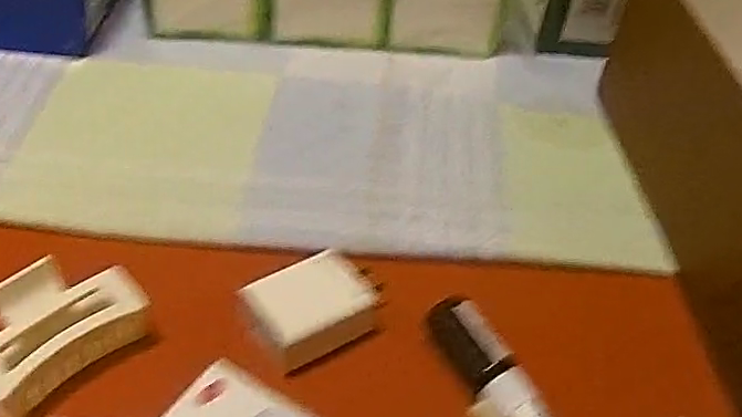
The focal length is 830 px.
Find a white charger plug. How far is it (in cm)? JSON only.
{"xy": [310, 309], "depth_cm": 36.7}
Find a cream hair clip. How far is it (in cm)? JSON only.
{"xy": [54, 336], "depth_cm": 33.5}
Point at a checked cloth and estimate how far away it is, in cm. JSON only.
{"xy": [206, 149], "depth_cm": 45.6}
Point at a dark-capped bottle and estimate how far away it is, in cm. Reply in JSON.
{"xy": [498, 368], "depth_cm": 37.2}
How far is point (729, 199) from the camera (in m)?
0.409
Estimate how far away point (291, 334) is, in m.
0.355
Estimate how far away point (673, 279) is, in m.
0.467
